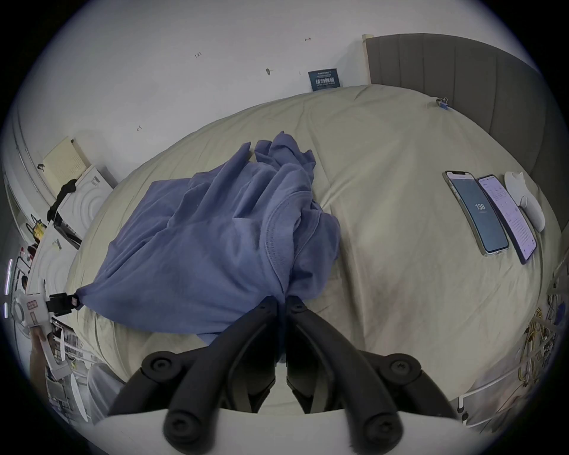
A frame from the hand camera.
the spot at (415,152) depth (from camera) ... 20.9 centimetres
the spot at (238,172) depth (from camera) ... 27.8 centimetres
the spot at (271,130) depth (from camera) ... 39.3 centimetres
